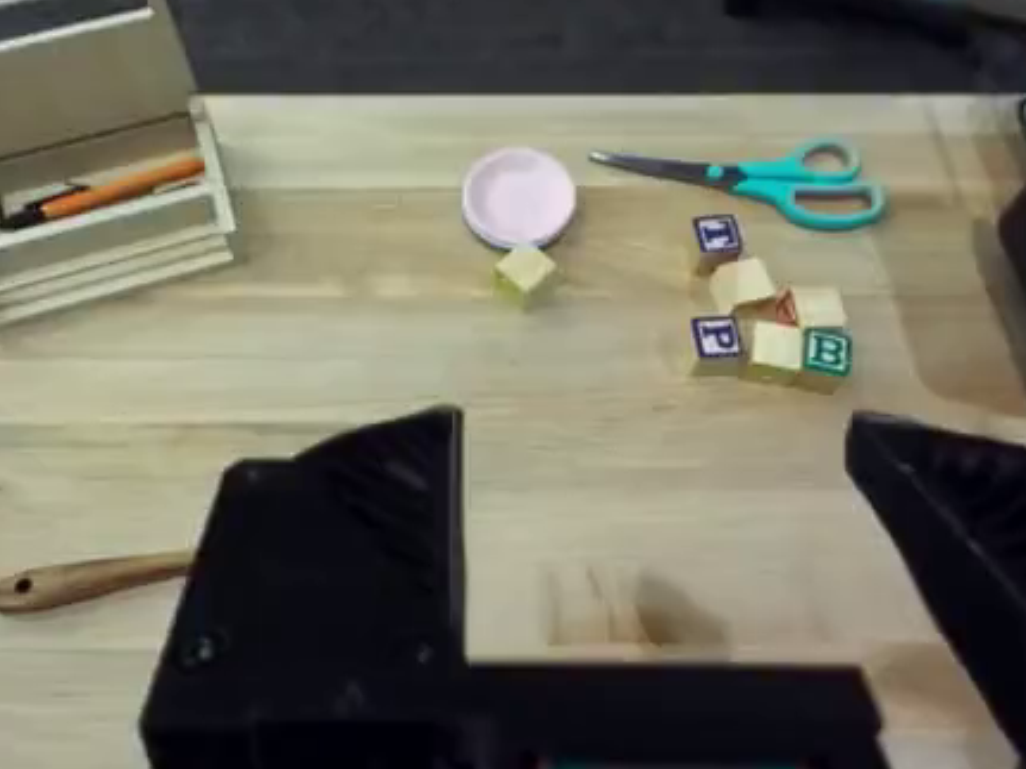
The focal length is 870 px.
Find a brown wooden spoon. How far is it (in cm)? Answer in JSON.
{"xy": [51, 586], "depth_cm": 50.0}
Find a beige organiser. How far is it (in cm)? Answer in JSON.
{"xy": [60, 105], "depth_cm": 58.4}
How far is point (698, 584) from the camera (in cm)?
51.6
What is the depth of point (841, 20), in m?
1.948
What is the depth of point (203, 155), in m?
0.597
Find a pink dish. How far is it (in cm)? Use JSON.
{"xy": [515, 189], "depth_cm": 63.1}
